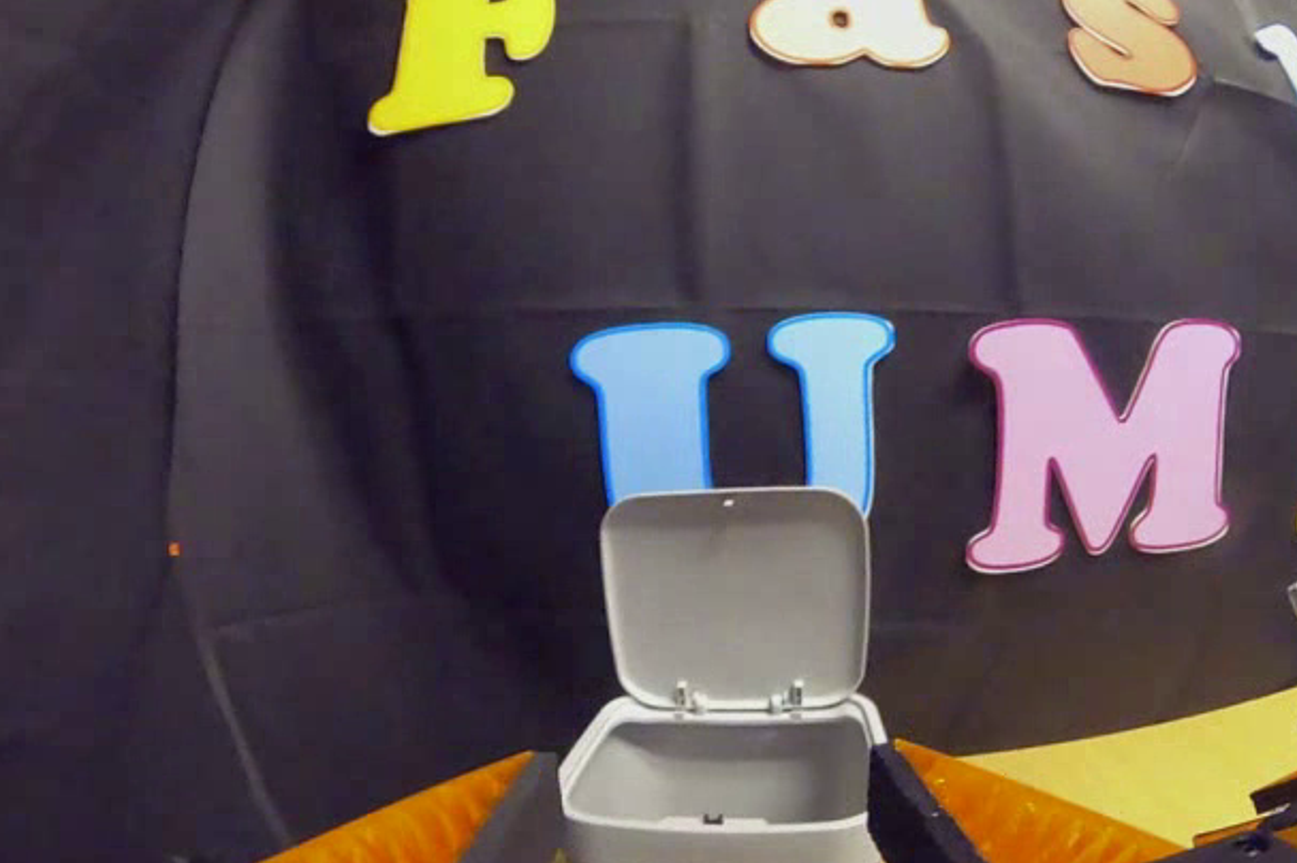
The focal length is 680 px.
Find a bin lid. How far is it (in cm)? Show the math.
Pixel: (733, 562)
Edges: (605, 598), (868, 598)
Size in the image = 868 - 605 = 263 px
True size ~ 19.1 cm
Distance from the camera = focal length * true size / size in the image = 680 * 19.1 / 263 = 49.4 cm
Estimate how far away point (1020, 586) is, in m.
0.710
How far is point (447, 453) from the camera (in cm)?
72.0
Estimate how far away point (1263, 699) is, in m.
0.692
